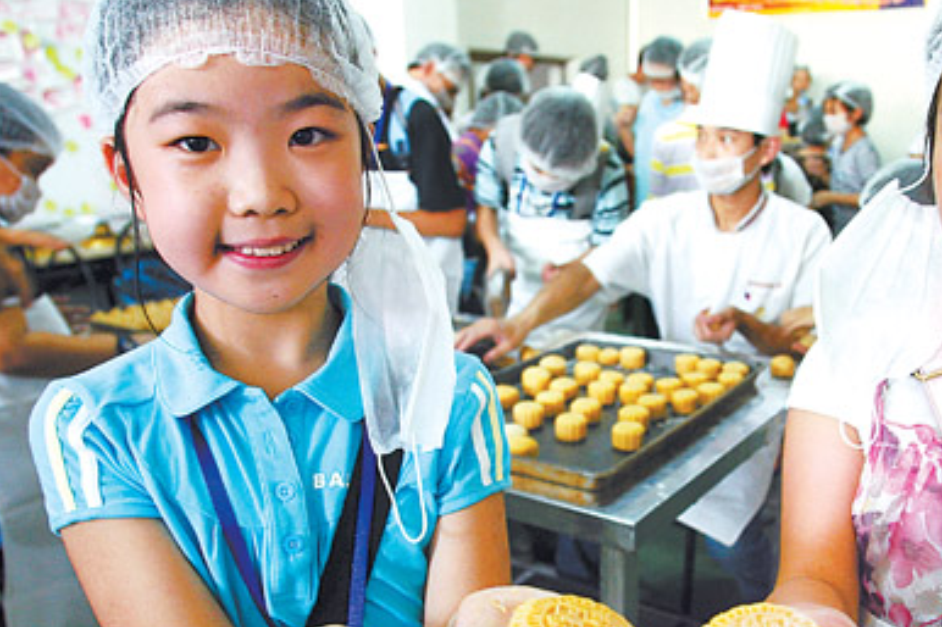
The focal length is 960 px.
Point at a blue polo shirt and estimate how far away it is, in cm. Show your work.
Position in the image: (259, 469)
Edges: (30, 425), (503, 489)
Apparent size = √((503 − 30)² + (489 − 425)²) = 477 px
Physical size ≈ 30.2 cm
Distance = focal length × physical size / apparent size = 960 × 30.2 / 477 = 60.8 cm
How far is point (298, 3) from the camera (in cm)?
55.9
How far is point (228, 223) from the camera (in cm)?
53.9
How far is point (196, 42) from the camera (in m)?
0.532
